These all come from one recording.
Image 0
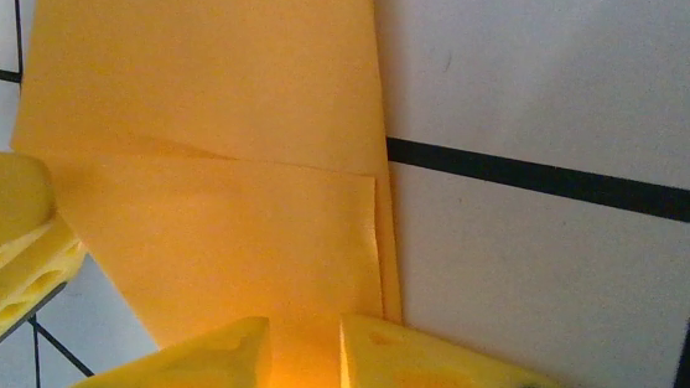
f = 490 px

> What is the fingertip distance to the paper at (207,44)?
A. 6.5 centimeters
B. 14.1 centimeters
A. 6.5 centimeters
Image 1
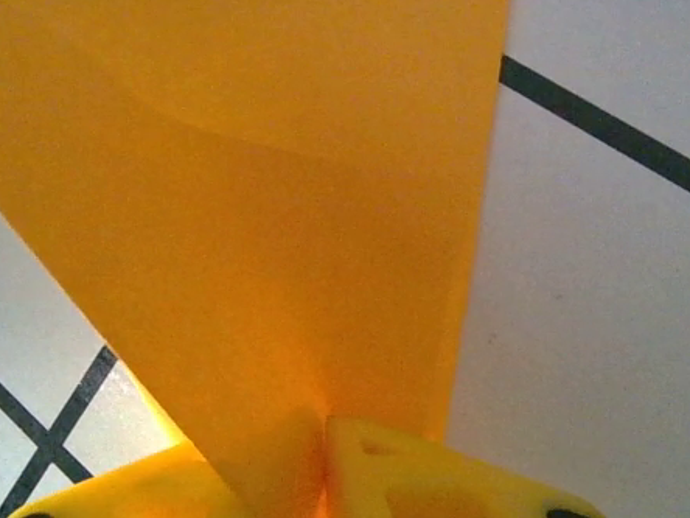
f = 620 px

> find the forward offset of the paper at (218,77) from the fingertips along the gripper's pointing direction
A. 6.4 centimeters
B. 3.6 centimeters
B. 3.6 centimeters
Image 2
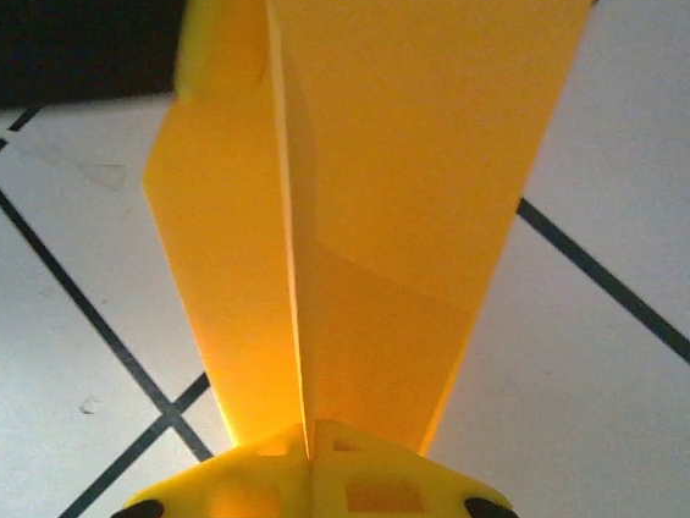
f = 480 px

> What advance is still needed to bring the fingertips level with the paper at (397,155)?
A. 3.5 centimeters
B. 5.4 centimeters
B. 5.4 centimeters
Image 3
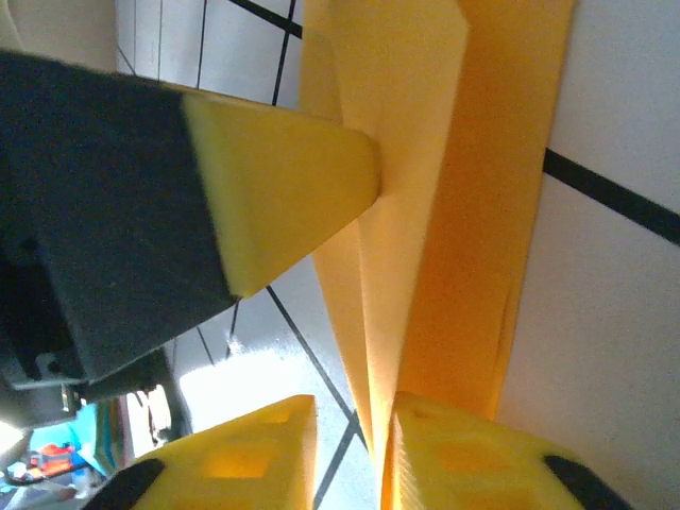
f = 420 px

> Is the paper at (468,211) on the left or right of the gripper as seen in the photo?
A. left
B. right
B. right
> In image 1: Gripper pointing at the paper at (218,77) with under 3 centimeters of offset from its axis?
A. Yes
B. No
B. No
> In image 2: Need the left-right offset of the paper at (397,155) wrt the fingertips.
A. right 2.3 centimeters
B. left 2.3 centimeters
A. right 2.3 centimeters
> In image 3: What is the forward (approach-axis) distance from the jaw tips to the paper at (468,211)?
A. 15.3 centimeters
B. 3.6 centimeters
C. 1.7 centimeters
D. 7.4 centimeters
C. 1.7 centimeters
